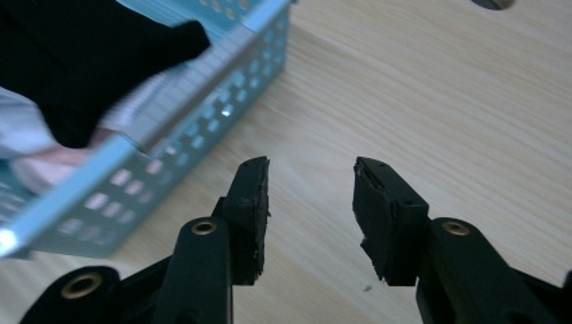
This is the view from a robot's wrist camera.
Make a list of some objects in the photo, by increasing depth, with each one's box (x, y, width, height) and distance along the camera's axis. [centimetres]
light blue plastic basket: [0, 0, 291, 258], 13.7 cm
pink cloth: [0, 70, 173, 124], 18.3 cm
white cloth: [0, 69, 173, 90], 18.8 cm
black cloth: [0, 0, 209, 147], 19.0 cm

